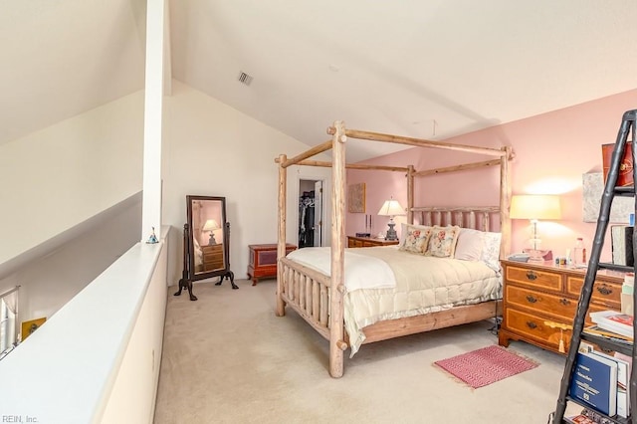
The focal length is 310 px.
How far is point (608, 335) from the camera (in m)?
1.26
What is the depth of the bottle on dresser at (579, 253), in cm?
281.2
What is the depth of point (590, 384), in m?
1.26
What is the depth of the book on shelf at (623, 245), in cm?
125.9
